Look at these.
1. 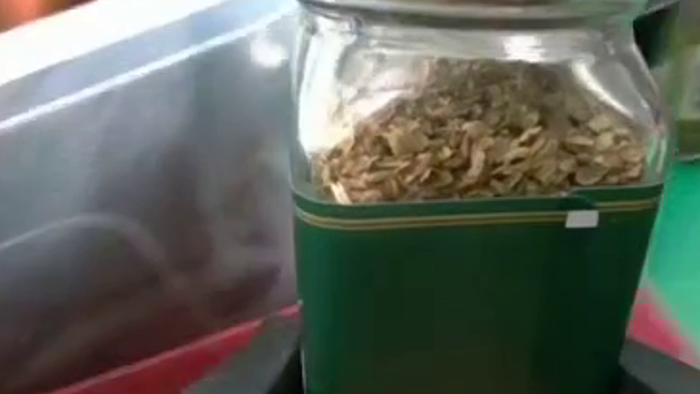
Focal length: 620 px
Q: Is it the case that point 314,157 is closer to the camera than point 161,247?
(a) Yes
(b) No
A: a
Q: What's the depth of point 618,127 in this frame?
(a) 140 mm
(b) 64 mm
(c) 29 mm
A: b
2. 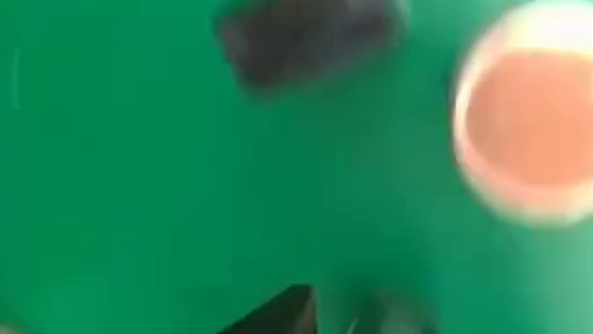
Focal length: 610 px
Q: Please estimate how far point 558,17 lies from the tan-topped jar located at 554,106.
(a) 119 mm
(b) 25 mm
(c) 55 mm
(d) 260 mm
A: b
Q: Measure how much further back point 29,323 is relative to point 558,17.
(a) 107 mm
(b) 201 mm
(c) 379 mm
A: b
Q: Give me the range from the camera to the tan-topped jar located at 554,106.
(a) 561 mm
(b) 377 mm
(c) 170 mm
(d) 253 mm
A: c
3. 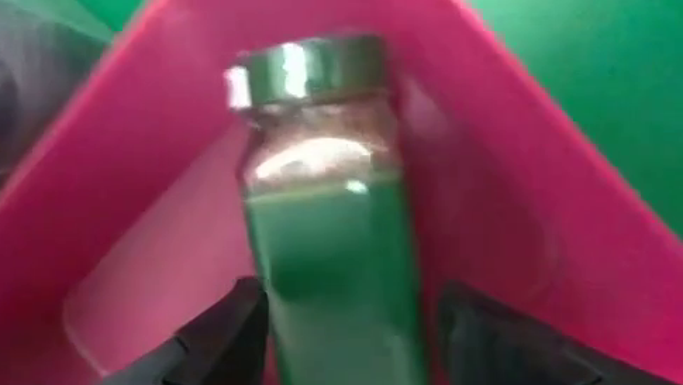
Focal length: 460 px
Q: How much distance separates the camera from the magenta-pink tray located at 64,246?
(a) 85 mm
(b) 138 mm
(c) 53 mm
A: b
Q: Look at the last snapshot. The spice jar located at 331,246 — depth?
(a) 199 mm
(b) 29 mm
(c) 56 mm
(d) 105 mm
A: d
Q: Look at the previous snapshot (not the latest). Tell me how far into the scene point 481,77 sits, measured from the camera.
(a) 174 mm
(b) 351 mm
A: a
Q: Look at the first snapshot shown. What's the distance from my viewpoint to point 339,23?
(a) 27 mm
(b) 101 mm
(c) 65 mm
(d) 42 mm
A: c
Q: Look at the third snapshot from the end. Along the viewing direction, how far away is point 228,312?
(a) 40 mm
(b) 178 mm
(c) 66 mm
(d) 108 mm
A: b
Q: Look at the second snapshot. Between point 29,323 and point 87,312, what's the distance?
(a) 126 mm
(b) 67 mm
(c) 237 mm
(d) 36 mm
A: d
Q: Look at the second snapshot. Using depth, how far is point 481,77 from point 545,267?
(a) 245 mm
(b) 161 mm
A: b
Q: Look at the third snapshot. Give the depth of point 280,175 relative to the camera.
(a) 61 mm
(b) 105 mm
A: b
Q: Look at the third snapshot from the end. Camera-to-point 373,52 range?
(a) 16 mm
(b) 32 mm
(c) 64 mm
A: c
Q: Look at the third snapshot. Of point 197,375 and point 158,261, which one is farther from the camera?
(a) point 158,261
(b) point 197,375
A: a
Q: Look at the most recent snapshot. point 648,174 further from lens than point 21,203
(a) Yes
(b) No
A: a
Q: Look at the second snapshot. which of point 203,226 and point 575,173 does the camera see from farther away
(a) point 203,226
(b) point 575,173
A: a
